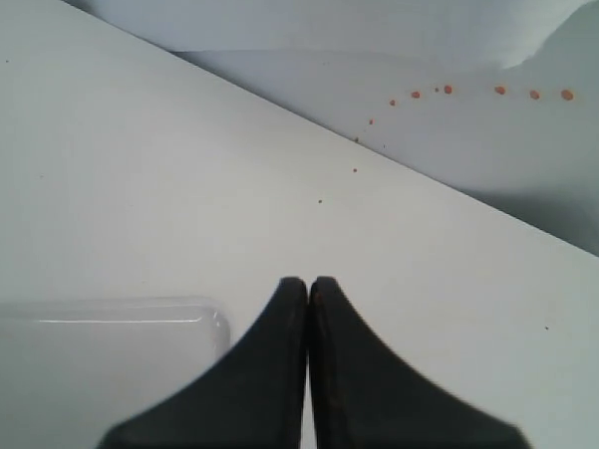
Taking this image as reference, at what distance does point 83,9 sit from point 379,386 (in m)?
0.683

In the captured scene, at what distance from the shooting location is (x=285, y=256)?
1.287 feet

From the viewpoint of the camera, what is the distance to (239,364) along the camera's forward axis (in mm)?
78

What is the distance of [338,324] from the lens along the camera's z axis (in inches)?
3.63

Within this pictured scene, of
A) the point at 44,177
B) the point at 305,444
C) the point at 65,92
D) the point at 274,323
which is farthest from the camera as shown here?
the point at 65,92

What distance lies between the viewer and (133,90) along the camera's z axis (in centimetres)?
51.6

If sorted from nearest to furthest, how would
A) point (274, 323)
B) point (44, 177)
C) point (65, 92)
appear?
point (274, 323) → point (44, 177) → point (65, 92)

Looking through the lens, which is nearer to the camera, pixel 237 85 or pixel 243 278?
pixel 243 278

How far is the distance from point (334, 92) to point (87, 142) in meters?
0.237

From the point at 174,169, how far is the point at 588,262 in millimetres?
359

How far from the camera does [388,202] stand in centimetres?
43.4

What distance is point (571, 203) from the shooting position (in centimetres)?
39.1

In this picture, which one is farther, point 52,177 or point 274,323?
point 52,177

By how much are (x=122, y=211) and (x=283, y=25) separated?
217mm

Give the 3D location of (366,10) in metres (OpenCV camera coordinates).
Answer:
(0.052, -0.167, 0.376)

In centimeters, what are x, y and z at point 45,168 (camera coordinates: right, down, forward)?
(-22.5, -5.0, 43.7)

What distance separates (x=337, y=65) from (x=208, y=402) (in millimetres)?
406

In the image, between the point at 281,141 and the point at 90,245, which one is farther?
the point at 281,141

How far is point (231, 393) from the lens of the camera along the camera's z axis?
2.67 inches

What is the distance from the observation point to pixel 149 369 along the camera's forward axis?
0.327 metres

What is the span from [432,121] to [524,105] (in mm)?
77

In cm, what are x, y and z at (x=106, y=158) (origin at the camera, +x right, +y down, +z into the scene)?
(-17.7, -6.0, 44.9)

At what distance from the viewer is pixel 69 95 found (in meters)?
0.504
